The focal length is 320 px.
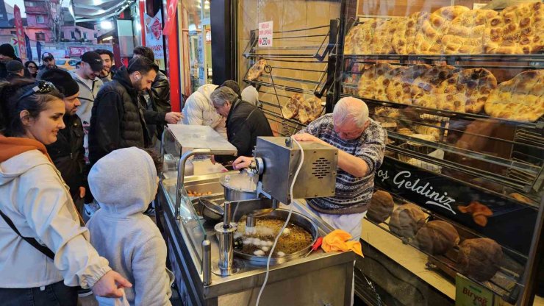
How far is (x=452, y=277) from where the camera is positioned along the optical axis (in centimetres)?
222

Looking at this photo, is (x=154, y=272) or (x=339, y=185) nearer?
(x=154, y=272)

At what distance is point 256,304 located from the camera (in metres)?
1.35

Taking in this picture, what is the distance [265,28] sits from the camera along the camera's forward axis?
13.2 ft

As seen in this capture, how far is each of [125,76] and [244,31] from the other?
2.24 m

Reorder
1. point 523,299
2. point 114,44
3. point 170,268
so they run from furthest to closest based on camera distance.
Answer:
point 114,44
point 170,268
point 523,299

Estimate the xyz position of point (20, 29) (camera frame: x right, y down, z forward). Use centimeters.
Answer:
(-585, -286, 743)

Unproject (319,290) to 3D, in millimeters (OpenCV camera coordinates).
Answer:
(227, 655, 1528)

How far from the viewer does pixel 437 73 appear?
215cm

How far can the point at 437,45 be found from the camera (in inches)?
83.4

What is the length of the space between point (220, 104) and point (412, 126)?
1635mm

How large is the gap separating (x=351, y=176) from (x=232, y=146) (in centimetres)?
80

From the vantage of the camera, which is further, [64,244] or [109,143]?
[109,143]

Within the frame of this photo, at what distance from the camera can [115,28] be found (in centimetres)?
902

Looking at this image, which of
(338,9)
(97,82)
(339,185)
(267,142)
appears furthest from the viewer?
(97,82)

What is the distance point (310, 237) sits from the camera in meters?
1.67

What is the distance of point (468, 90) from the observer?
1.95 metres

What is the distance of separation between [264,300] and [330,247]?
1.28 feet

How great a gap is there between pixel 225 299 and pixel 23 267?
0.89 metres

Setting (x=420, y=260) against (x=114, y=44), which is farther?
(x=114, y=44)

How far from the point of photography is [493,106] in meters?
1.80

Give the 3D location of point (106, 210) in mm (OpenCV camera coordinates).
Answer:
(-753, 263, 1460)

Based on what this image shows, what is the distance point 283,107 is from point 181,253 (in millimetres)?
2352
